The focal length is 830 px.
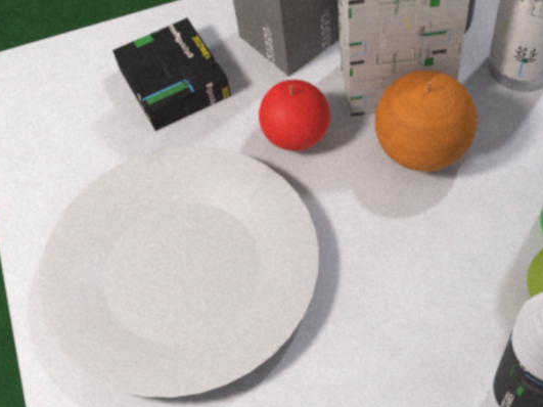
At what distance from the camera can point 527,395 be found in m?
0.521

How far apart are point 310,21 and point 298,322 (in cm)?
27.7

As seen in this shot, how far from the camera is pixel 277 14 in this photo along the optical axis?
0.705 m

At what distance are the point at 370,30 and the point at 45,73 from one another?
32.9 cm

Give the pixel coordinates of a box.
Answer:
(172,74)

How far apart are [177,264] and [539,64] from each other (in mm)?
350

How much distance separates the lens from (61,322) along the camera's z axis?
2.095 feet

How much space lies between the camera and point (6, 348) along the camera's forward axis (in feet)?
5.448

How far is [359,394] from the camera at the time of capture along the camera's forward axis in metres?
0.604

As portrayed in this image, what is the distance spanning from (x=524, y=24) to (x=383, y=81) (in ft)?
0.402

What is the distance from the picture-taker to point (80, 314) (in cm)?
64.7

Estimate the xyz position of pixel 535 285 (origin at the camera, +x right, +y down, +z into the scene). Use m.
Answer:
(0.191, 0.060, 0.593)

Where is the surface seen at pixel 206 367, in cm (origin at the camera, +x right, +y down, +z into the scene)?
(-4.8, 12.1, 61.1)

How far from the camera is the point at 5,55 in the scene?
815mm

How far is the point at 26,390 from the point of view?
0.631m
